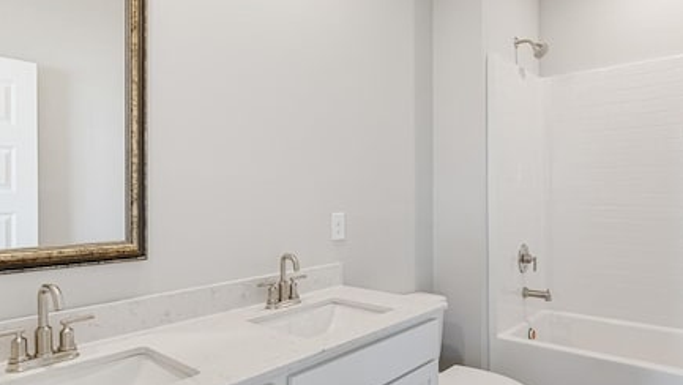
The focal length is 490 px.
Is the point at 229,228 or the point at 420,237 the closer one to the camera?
the point at 229,228

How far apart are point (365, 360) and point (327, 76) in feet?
3.83

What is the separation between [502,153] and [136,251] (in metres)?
1.85

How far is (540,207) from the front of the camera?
2991 mm

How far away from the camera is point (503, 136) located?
2.55 m

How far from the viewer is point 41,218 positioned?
49.8 inches

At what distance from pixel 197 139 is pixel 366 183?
2.83 feet

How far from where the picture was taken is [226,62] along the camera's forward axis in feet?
5.40

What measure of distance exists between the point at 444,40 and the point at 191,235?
1.72 meters

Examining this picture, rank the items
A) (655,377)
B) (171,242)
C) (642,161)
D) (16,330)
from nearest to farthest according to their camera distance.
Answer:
(16,330), (171,242), (655,377), (642,161)

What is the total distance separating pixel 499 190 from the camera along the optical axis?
98.0 inches

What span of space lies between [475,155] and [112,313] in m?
1.79

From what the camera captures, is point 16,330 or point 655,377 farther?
point 655,377

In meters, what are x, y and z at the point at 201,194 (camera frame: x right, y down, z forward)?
(-0.45, 0.01, 1.59)

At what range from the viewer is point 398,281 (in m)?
2.37

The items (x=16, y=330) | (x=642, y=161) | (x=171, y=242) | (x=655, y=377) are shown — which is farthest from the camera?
(x=642, y=161)

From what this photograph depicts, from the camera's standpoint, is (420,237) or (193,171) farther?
(420,237)

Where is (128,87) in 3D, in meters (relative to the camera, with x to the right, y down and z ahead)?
(-0.60, -0.30, 1.41)

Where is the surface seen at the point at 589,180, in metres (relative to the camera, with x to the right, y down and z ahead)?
(1.52, -0.07, 2.90)

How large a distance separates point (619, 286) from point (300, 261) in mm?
2018

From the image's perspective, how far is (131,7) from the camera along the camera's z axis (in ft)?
4.64

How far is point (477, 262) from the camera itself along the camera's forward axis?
2.44 m

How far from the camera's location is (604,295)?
9.31 ft
